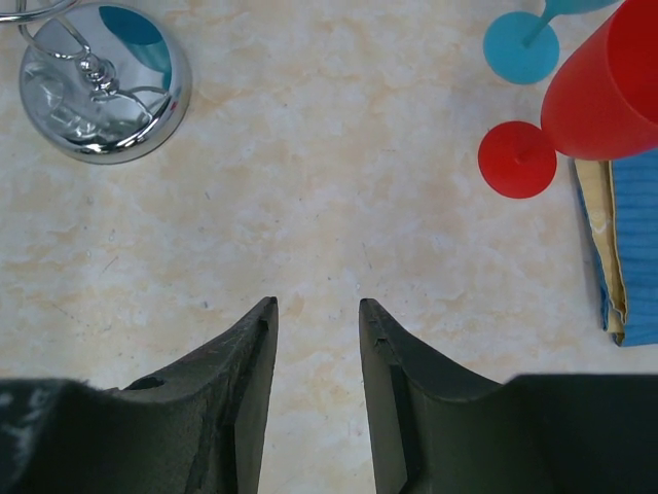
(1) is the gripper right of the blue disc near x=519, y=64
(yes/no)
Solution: No.
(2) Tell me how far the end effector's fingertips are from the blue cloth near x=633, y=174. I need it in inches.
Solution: The distance from the fingertips to the blue cloth near x=633, y=174 is 13.6 inches.
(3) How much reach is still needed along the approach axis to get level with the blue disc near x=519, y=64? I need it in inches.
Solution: The along-axis distance from the fingertips to the blue disc near x=519, y=64 works out to 11.9 inches.
